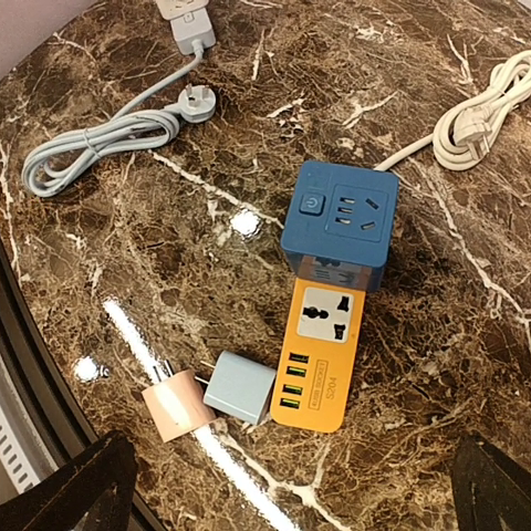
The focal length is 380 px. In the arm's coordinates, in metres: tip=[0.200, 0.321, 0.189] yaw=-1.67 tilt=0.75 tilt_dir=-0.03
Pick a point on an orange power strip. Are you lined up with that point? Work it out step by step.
Orange power strip: at (310, 395)
Spot straight below the gripper: (311, 412)
Error right in the picture ≈ 0.000 m
Error up in the picture ≈ 0.012 m
Picture right, in the arm's axes = (cos(yaw), sin(yaw)) = (cos(-1.67), sin(-1.67)) = (-0.099, -0.995)
Picture up, in the arm's axes = (-sin(yaw), cos(yaw)) = (0.995, -0.099)
Move = error right × picture right + error up × picture up = 0.000 × (-0.099, -0.995) + 0.012 × (0.995, -0.099) = (0.012, -0.001) m
New position = tip + move = (0.200, 0.321) + (0.012, -0.001) = (0.212, 0.320) m
Distance to move = √(0.012² + (-0.001)²) = 0.012 m
Lined up (within 0.02 m)? 0.012 < 0.02, so yes
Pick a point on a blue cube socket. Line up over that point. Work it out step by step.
Blue cube socket: at (337, 235)
Spot straight below the gripper: (311, 412)
Error right in the picture ≈ 0.017 m
Error up in the picture ≈ 0.098 m
Picture right, in the arm's axes = (cos(yaw), sin(yaw)) = (cos(-1.67), sin(-1.67)) = (-0.099, -0.995)
Picture up, in the arm's axes = (-sin(yaw), cos(yaw)) = (0.995, -0.099)
Move = error right × picture right + error up × picture up = 0.017 × (-0.099, -0.995) + 0.098 × (0.995, -0.099) = (0.096, -0.027) m
New position = tip + move = (0.200, 0.321) + (0.096, -0.027) = (0.296, 0.294) m
Distance to move = √(0.096² + (-0.027)²) = 0.100 m
Already lined up (within 0.02 m)? 0.100 ≥ 0.02, so no
